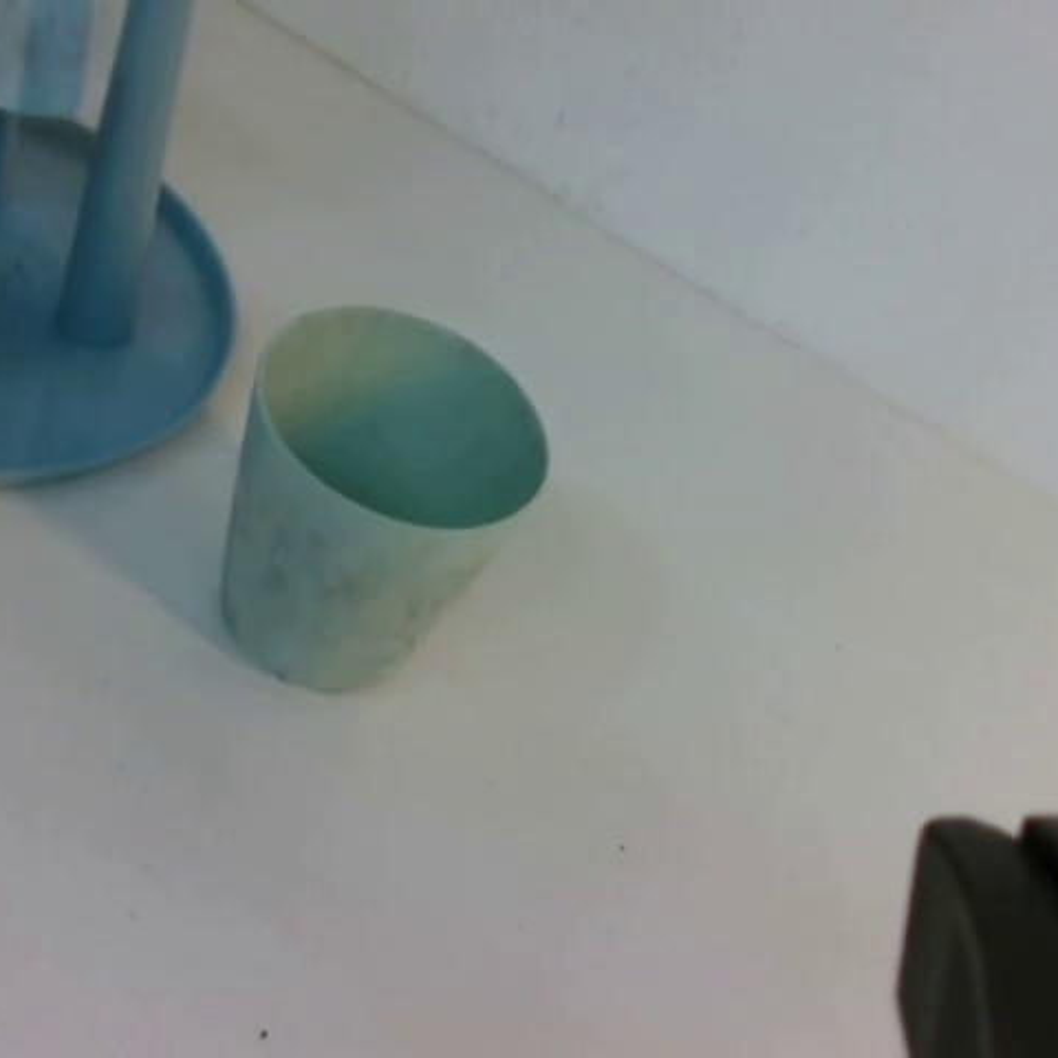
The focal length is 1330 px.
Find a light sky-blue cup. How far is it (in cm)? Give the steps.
Position in the image: (391, 468)
Opposite edges: (351, 689), (421, 321)
Span in the image = √((421 - 351)² + (689 - 321)²) = 375 px
Actual span ≈ 10.4 cm
Depth = focal length × actual span / span in the image = 1330 × 10.4 / 375 = 36.9 cm
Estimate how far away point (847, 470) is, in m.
0.563
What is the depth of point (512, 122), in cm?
60.3
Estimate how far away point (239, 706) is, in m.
0.367
